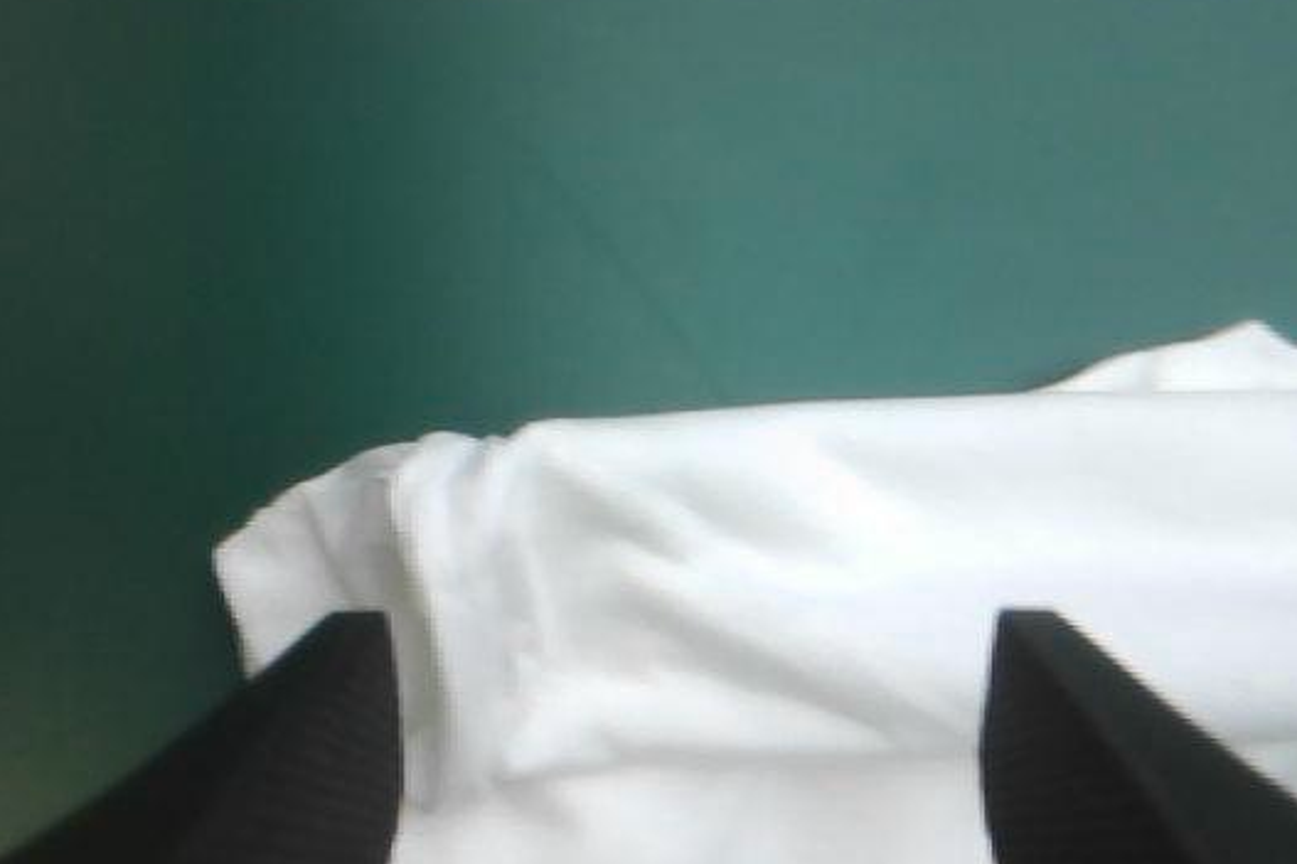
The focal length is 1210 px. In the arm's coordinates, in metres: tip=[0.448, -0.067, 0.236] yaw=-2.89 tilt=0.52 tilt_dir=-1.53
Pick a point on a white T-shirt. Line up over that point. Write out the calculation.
White T-shirt: pixel (690, 633)
Spot straight below the gripper: (617, 615)
Gap right in the picture ≈ 0.016 m
Gap up in the picture ≈ -0.004 m
Picture right, in the arm's axes = (cos(yaw), sin(yaw)) = (cos(-2.89), sin(-2.89)) = (-0.969, -0.249)
Picture up, in the arm's axes = (-sin(yaw), cos(yaw)) = (0.249, -0.969)
Move = gap right × picture right + gap up × picture up = 0.016 × (-0.969, -0.249) + (-0.004) × (0.249, -0.969) = (-0.017, 0.000) m
Goal = tip + move = (0.448, -0.067) + (-0.017, 0.000) = (0.431, -0.067) m
Length of the move = √((-0.017)² + 0.000²) = 0.017 m
Lined up before the move (within 0.02 m)? 0.017 < 0.02, so yes
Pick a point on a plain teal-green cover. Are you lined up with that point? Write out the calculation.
Plain teal-green cover: pixel (318, 153)
Spot straight below the gripper: (617, 615)
Gap right in the picture ≈ -0.066 m
Gap up in the picture ≈ 0.107 m
Picture right, in the arm's axes = (cos(yaw), sin(yaw)) = (cos(-2.89), sin(-2.89)) = (-0.969, -0.249)
Picture up, in the arm's axes = (-sin(yaw), cos(yaw)) = (0.249, -0.969)
Move = gap right × picture right + gap up × picture up = -0.066 × (-0.969, -0.249) + 0.107 × (0.249, -0.969) = (0.091, -0.087) m
Goal = tip + move = (0.448, -0.067) + (0.091, -0.087) = (0.539, -0.154) m
Length of the move = √(0.091² + (-0.087)²) = 0.126 m
Lined up (within 0.02 m)? 0.126 ≥ 0.02, so no
